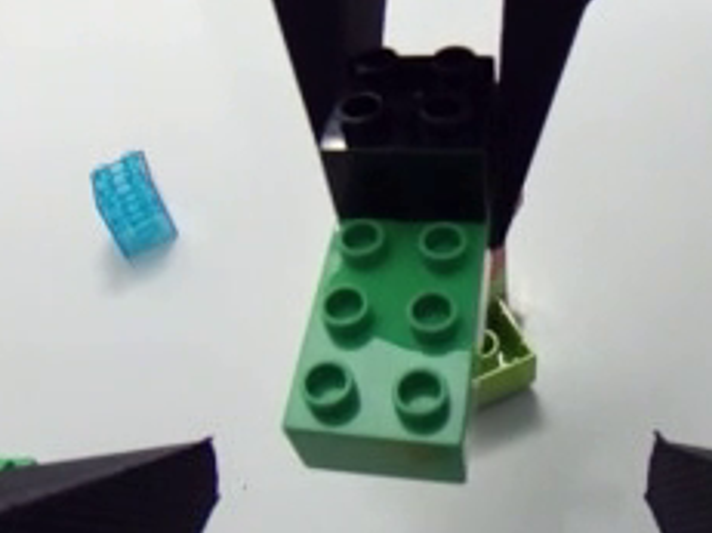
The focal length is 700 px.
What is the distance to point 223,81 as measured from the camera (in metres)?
0.455

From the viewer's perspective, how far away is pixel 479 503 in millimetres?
239

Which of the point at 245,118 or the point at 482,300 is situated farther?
the point at 245,118

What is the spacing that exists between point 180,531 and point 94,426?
0.215 m

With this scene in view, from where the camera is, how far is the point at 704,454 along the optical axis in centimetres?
8.9

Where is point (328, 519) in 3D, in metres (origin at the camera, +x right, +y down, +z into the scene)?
(-0.011, 0.092, 0.245)

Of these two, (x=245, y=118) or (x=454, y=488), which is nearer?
(x=454, y=488)

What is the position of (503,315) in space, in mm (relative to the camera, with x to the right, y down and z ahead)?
(56, 19, 262)

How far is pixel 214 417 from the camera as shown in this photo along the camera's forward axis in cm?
28.3

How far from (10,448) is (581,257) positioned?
0.910 feet

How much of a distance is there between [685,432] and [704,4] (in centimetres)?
33.9

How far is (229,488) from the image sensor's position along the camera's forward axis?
261 mm

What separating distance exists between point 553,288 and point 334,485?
12.6 cm

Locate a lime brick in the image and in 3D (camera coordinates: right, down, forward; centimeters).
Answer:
[516,355], at (6.1, 3.4, 26.0)

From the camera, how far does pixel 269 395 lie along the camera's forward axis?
11.27 inches

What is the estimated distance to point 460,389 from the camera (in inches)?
4.54

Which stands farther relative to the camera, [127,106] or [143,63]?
[143,63]

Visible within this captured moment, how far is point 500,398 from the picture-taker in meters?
0.265
